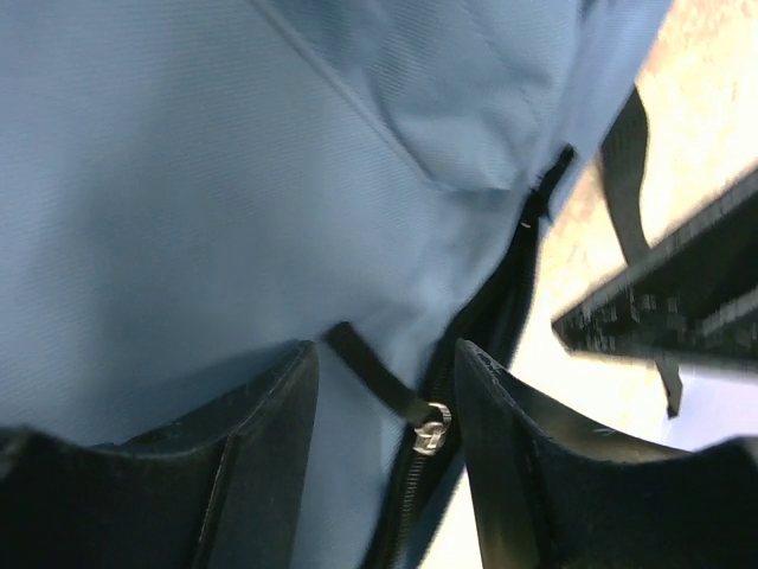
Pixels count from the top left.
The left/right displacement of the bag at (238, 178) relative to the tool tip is 0.04 m to the left.
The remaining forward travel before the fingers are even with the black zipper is 0.02 m.
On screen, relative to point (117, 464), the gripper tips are higher.
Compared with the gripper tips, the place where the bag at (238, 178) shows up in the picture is higher.
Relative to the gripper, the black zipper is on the right.
